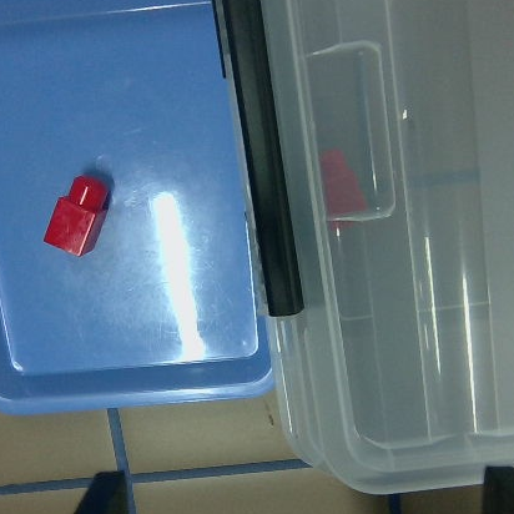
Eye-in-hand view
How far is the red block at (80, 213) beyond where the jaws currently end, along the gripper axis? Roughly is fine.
28 cm
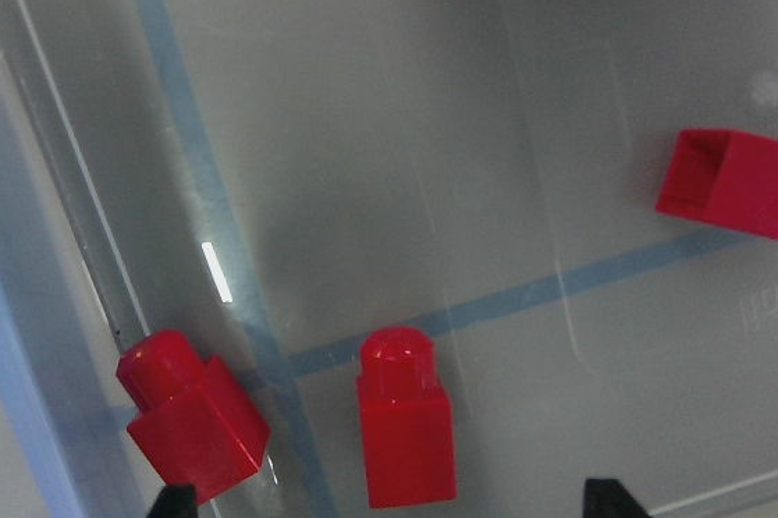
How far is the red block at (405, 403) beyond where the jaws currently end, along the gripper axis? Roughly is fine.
6 cm
